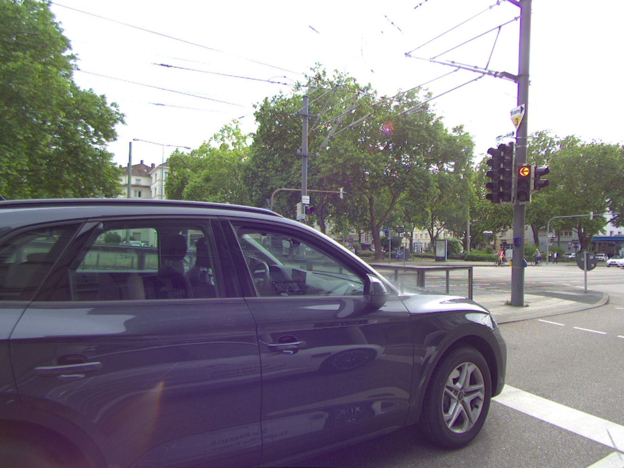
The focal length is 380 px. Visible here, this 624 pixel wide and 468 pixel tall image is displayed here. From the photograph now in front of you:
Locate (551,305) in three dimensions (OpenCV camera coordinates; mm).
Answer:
(5474, 1589, 9060)

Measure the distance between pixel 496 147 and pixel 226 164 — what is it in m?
47.6

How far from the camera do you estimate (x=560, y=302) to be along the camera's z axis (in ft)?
32.0

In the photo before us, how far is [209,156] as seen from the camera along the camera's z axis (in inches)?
2028

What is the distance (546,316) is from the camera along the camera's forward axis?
7.79 meters

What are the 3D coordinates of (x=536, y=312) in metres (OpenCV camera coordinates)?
(4.55, 1.53, 8.02)

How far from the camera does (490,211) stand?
2958 inches

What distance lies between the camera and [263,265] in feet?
12.7

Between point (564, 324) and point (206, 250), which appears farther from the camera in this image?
point (564, 324)

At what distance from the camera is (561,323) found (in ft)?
23.7

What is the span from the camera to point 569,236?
7194 cm

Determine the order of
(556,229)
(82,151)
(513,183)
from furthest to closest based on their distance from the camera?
1. (556,229)
2. (82,151)
3. (513,183)

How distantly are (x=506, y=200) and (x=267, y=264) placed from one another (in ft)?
24.9

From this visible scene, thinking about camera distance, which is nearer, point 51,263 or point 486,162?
point 51,263

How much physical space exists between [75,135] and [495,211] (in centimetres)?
6846

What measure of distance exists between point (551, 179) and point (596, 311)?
68620 mm

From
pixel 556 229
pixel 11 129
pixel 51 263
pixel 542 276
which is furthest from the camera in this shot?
pixel 556 229

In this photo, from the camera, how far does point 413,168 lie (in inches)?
1408

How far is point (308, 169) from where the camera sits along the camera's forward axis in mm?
42637

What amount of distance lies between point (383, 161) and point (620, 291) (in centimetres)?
2792

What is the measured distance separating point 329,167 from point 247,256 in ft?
109

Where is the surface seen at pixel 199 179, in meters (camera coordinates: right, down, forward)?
(-15.29, -7.01, 51.31)

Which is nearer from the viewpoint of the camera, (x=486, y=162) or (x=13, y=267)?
(x=13, y=267)
